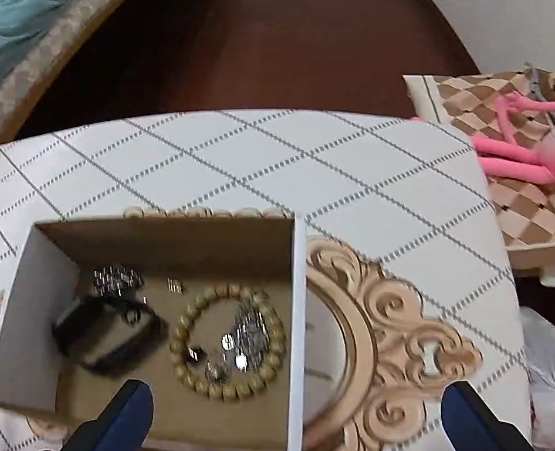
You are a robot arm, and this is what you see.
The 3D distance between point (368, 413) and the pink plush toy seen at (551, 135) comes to 65 cm.
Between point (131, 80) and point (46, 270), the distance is 115 cm.
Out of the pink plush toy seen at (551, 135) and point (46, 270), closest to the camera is point (46, 270).
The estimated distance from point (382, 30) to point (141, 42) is 98 cm.
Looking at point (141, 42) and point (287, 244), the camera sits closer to point (287, 244).
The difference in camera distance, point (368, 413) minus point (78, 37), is -45 cm.
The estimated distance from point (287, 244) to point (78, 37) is 78 cm.
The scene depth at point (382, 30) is 130 cm.
